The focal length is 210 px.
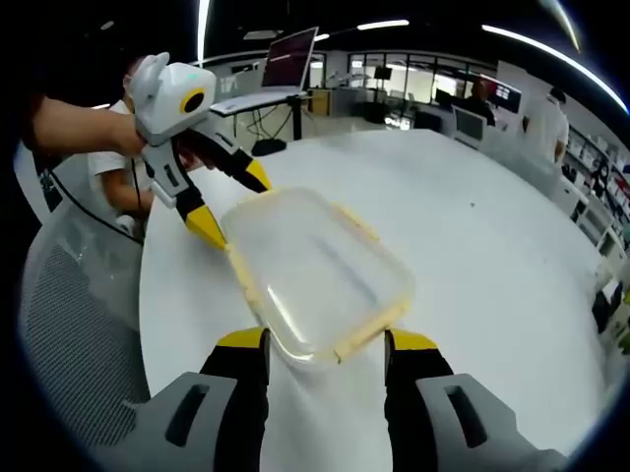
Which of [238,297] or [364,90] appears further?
[364,90]

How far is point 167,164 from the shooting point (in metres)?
0.144

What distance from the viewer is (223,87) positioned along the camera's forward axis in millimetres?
3842

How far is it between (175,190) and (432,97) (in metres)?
5.178

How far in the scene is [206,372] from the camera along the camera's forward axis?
58 mm

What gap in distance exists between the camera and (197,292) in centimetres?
20.5

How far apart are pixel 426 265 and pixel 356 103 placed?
5157 mm

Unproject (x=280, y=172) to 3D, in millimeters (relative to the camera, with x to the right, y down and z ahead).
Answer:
(-90, -141, 418)

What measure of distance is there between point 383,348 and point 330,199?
9.64 inches

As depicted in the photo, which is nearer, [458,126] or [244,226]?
[244,226]

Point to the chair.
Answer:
(69, 334)

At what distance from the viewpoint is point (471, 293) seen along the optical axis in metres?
0.200

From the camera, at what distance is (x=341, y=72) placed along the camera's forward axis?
4.130 m

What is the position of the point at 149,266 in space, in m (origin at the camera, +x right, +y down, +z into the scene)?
(-0.257, 0.041, 0.227)

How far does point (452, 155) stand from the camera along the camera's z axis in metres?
0.576

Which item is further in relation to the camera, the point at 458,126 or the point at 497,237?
the point at 458,126

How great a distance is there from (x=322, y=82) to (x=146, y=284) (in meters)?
5.837

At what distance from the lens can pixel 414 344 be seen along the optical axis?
0.271ft
